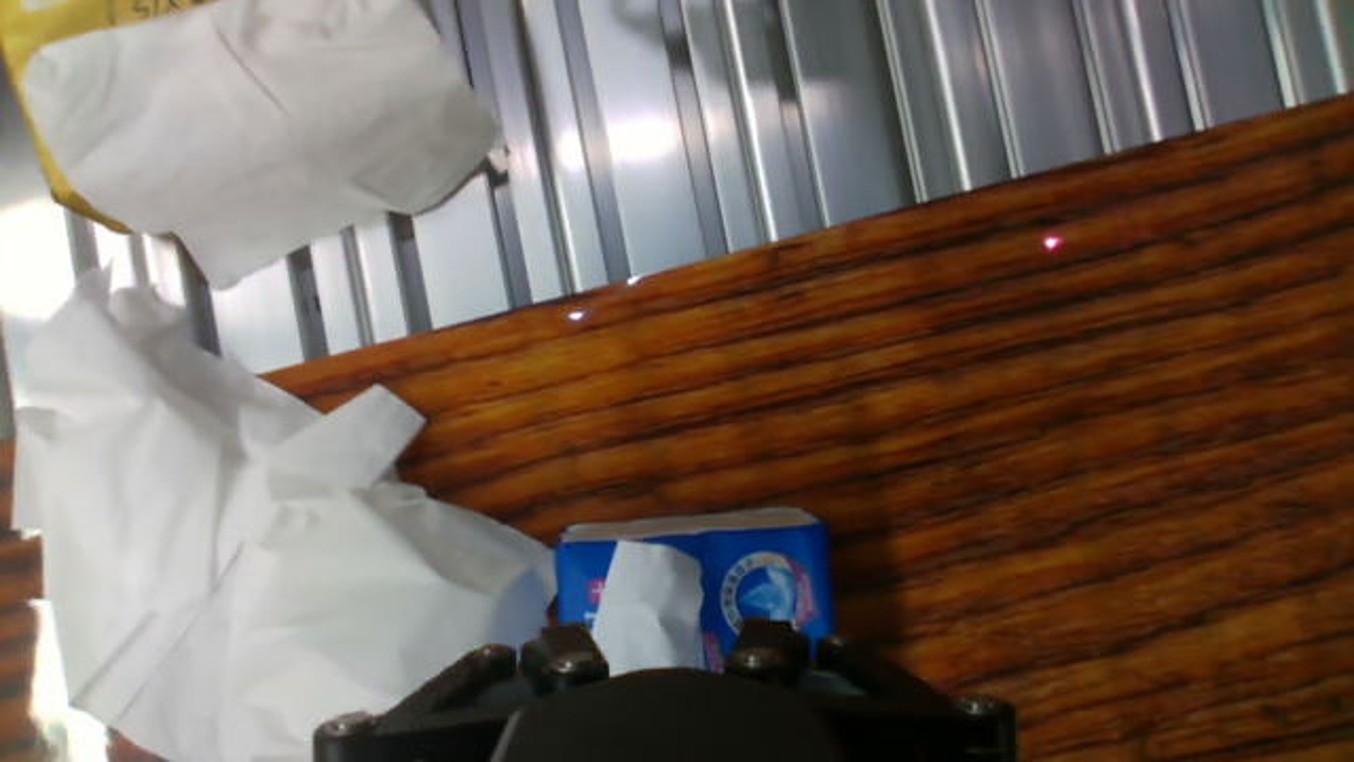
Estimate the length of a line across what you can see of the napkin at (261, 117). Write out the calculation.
True span ≈ 12.9 cm
Endpoints: (76, 190), (442, 46)
Span in pixels = √((442 - 76)² + (190 - 46)²) = 393 px
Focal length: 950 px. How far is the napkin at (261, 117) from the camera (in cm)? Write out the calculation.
Distance from the camera = focal length × true span / span in pixels = 950 × 12.9 / 393 = 31.2 cm
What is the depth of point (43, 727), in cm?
35.6
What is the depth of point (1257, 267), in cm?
38.0
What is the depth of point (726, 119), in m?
0.379
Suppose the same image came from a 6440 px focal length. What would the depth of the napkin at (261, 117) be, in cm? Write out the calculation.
Distance from the camera = focal length × true span / span in pixels = 6440 × 12.9 / 393 = 211.4 cm
